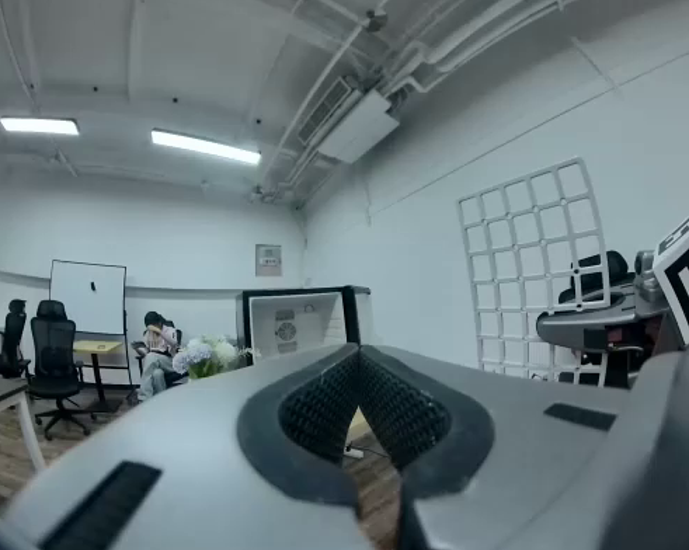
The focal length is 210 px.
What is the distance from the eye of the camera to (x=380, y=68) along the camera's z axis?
139.7 cm

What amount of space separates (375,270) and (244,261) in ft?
6.97

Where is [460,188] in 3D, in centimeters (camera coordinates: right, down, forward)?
(103.3, -74.1, 160.9)

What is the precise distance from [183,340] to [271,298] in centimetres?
291.9

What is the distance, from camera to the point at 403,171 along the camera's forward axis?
2084 mm

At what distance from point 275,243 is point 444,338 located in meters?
2.98

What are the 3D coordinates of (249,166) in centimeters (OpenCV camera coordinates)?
(-148.4, -161.7, 281.5)

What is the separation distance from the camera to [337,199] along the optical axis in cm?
302.8

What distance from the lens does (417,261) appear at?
201.1 cm

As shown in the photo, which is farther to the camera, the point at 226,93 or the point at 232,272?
the point at 232,272

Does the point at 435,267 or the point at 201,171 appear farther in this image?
the point at 201,171

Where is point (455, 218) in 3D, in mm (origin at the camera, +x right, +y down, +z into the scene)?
(981, -483, 1679)

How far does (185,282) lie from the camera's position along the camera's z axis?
2.74 metres

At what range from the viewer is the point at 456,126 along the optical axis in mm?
1553

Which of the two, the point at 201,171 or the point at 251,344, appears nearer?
the point at 251,344

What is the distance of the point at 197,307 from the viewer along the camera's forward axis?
2.83 meters

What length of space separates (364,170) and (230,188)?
215.3 centimetres

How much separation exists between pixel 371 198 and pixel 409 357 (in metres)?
2.60

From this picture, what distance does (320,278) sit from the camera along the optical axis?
3374 mm

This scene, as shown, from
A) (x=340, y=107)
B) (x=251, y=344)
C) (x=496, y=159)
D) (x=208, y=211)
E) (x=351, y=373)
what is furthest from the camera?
(x=208, y=211)

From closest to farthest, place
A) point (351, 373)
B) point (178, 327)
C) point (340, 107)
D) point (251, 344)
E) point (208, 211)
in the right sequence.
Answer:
1. point (351, 373)
2. point (251, 344)
3. point (340, 107)
4. point (178, 327)
5. point (208, 211)

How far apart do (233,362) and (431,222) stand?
1.88 meters

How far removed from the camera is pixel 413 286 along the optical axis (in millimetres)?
2053
